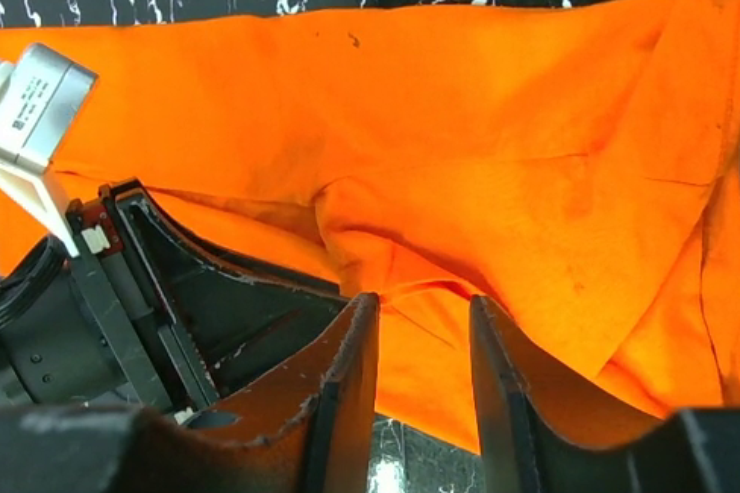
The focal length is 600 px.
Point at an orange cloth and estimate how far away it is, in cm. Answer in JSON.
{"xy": [428, 157], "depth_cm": 28.7}
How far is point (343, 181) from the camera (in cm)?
30.7
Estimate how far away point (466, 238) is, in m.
0.289
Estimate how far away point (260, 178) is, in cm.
35.1
